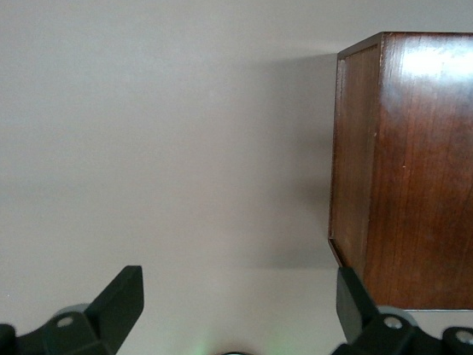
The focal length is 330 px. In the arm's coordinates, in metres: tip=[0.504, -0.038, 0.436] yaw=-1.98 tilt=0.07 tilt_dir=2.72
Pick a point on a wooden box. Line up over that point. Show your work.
Wooden box: pixel (431, 199)
Spot straight below the gripper: (255, 155)
Offset right in the image ≈ 0.216 m
Offset up in the image ≈ -0.027 m
Image right, in the arm's axes = (cos(yaw), sin(yaw)) = (cos(-1.98), sin(-1.98)) = (-0.398, -0.917)
Image up, in the arm's axes = (-sin(yaw), cos(yaw)) = (0.917, -0.398)
Move = offset right × image right + offset up × image up = 0.216 × (-0.398, -0.917) + (-0.027) × (0.917, -0.398) = (-0.111, -0.187) m
New position = tip + move = (0.504, -0.038) + (-0.111, -0.187) = (0.393, -0.225) m
Distance to move = √((-0.111)² + (-0.187)²) = 0.217 m
Lined up to begin with (within 0.02 m)? 0.217 ≥ 0.02, so no
